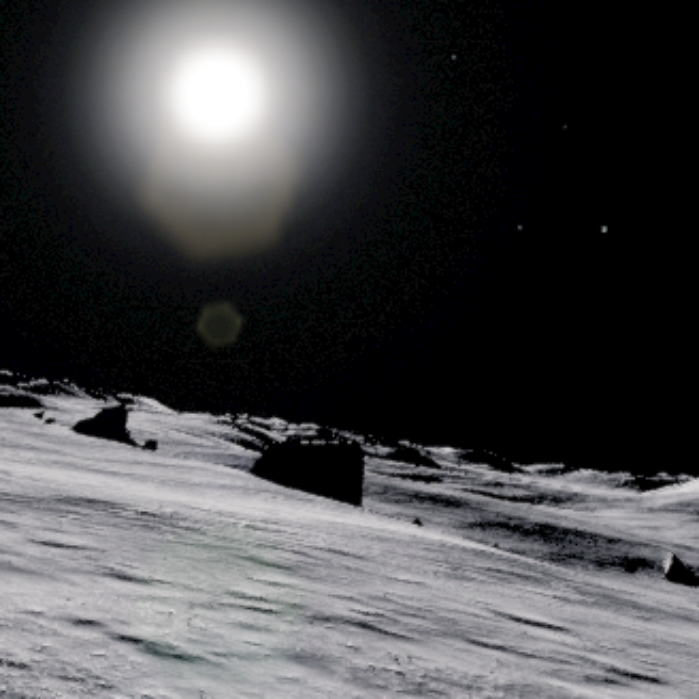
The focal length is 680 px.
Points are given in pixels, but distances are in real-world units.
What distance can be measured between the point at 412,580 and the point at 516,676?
7.09m

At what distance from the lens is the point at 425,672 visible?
29.1ft

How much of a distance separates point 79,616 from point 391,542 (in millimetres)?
19117

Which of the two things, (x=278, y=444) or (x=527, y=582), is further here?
(x=278, y=444)

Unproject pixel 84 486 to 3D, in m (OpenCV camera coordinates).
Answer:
(-11.24, 5.97, 26.87)

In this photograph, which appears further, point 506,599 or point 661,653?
point 506,599

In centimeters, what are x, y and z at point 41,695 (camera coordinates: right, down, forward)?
(-272, 310, 546)

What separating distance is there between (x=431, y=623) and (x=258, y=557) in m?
4.73

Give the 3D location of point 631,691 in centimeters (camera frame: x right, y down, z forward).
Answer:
(396, 507, 1061)

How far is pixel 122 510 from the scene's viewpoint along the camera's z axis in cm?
2000

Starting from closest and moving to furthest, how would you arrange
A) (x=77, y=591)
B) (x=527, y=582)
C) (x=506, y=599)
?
1. (x=77, y=591)
2. (x=506, y=599)
3. (x=527, y=582)

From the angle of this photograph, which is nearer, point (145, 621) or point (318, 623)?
point (145, 621)

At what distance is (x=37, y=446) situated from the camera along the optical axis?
183 feet

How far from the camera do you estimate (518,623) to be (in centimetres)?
1417

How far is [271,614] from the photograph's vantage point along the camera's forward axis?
10.1 metres

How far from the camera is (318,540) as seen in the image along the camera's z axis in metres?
21.4

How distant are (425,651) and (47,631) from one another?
17.7 feet

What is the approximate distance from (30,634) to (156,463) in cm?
5346

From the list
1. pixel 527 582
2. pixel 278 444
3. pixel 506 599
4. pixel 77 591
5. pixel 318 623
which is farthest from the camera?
pixel 278 444

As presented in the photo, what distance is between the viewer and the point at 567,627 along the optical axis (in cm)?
1520

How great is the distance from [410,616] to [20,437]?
200 feet

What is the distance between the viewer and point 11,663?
5997mm

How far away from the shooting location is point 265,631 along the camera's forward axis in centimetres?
909
